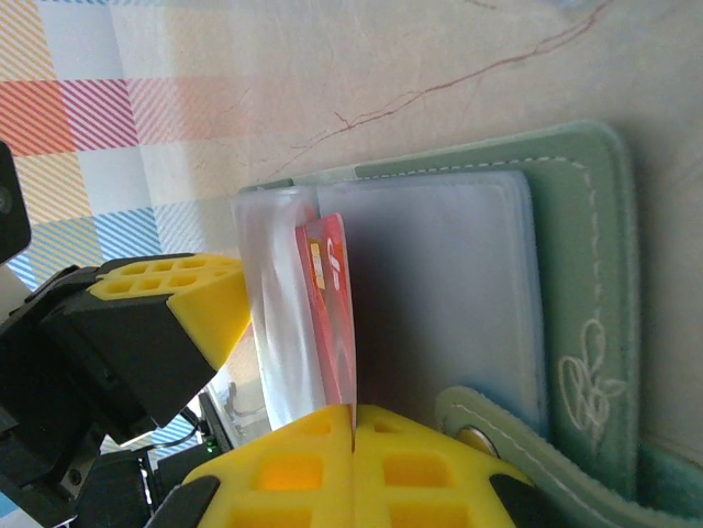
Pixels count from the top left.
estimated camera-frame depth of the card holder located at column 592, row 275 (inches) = 2.3
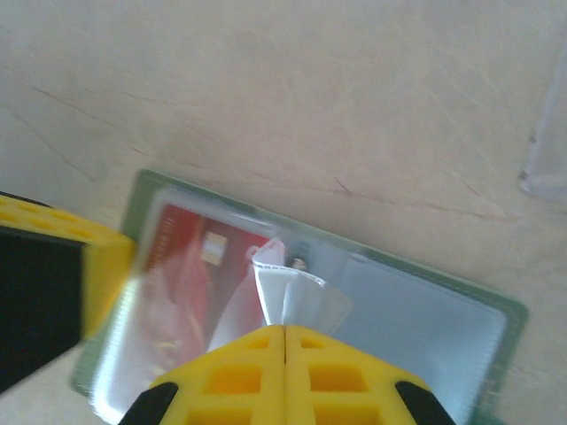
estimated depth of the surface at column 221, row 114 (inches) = 5.8
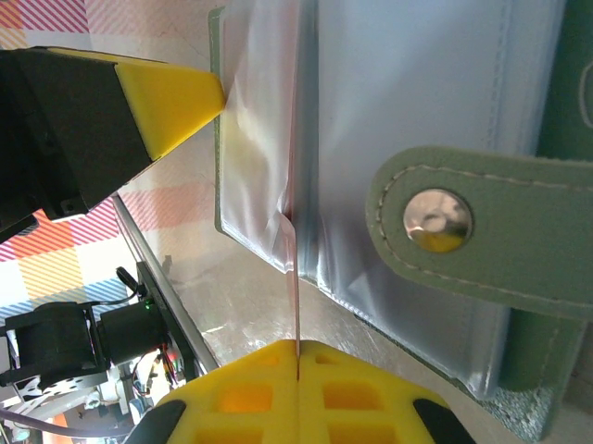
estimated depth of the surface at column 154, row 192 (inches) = 14.0
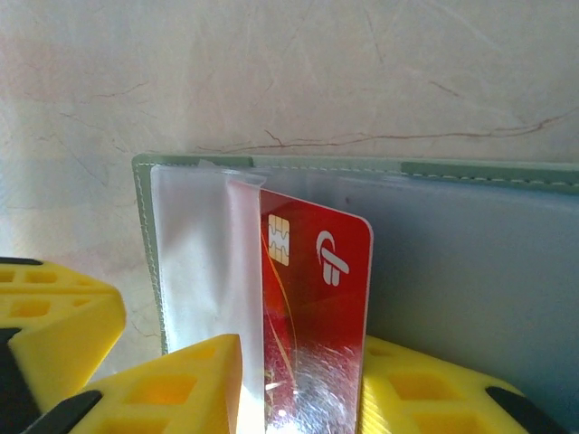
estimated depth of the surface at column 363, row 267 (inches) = 2.5
